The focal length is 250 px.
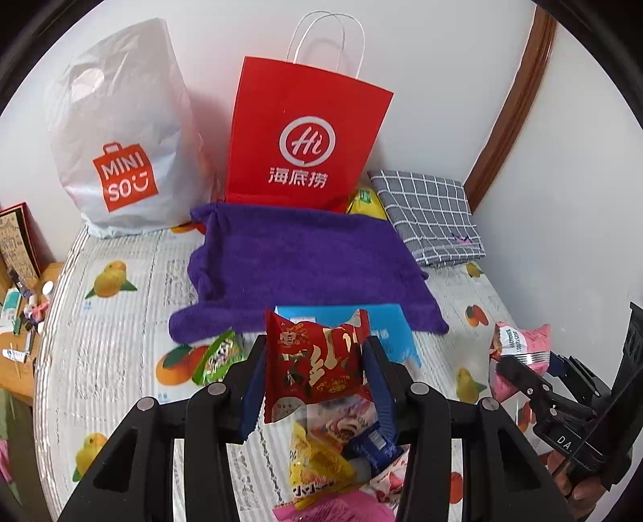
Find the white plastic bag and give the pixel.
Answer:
[121,133]

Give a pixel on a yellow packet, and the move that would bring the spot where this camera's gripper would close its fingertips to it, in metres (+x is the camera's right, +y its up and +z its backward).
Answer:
(318,470), offset (0.001, -0.127, -0.033)

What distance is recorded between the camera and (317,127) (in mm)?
311

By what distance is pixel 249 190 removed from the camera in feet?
1.221

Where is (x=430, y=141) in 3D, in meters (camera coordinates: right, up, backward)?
(0.276, 0.337, -0.491)

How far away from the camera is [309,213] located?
41.7 cm

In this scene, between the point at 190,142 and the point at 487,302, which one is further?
the point at 487,302

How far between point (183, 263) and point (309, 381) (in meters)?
0.281

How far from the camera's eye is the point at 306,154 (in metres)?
0.342

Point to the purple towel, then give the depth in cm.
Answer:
[306, 257], 38.5 cm

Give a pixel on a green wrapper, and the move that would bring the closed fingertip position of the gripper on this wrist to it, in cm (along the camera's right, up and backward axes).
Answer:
(219, 355), offset (-9.5, -4.0, -9.0)

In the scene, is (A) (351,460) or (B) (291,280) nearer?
(A) (351,460)

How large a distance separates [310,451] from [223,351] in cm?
12.5

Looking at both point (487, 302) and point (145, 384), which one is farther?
point (487, 302)

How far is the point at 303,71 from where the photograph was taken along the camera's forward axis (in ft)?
0.777

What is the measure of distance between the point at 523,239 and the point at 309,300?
64.3 cm

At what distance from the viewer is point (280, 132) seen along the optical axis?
304mm

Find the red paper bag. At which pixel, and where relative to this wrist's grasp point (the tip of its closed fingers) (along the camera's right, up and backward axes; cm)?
[302,133], offset (-2.2, 24.5, -18.2)

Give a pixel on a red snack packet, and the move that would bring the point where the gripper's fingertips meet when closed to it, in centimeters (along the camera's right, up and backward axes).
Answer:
[318, 357], offset (0.1, -0.3, 1.5)

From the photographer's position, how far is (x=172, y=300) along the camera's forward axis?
272 mm

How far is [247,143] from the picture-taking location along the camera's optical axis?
304mm

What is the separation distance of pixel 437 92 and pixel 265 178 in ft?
1.444

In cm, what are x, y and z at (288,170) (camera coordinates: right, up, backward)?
(-4.5, 17.0, -35.9)
